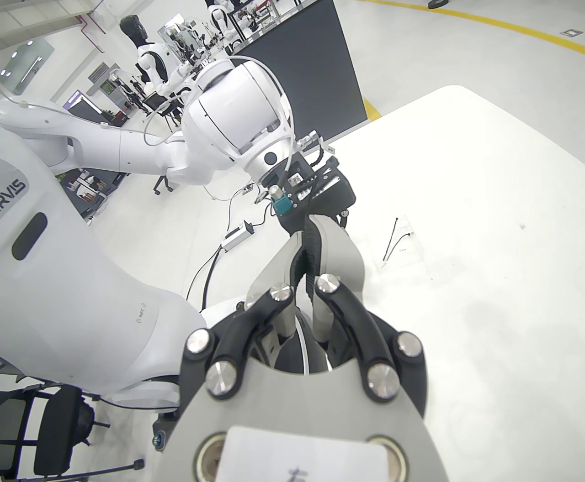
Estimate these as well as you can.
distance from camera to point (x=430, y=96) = 67 centimeters.
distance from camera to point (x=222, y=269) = 171 centimeters.
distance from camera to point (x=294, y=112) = 174 centimeters.
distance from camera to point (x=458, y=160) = 51 centimeters.
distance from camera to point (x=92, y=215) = 406 centimeters.
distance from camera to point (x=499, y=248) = 38 centimeters.
